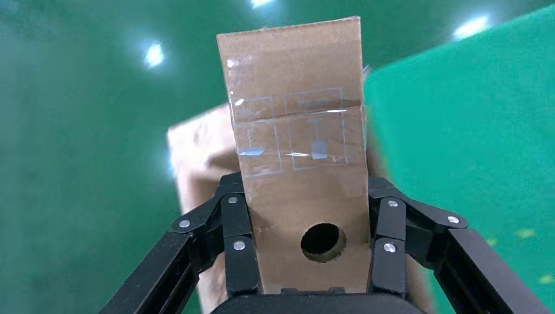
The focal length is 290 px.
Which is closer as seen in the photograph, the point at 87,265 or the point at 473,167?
the point at 473,167

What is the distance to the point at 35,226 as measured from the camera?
773 millimetres

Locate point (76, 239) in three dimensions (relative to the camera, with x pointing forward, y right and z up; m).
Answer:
(0.732, -0.522, -0.204)

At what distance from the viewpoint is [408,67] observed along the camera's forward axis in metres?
0.543

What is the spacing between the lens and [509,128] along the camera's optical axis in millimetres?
500

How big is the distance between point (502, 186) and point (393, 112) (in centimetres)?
22.7

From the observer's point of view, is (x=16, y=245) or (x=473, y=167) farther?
(x=16, y=245)

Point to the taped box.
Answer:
(295, 131)

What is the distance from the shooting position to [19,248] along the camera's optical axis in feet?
2.569

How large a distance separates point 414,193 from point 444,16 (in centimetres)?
34.2

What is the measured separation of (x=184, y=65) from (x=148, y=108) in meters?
0.141

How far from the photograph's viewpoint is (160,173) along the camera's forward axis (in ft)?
2.220

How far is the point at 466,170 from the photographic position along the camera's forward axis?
510mm

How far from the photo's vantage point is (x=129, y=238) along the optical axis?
0.688 m

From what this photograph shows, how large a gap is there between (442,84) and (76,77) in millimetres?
889

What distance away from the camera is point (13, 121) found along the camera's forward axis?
818mm

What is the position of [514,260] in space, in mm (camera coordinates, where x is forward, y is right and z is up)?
(482, 403, -170)
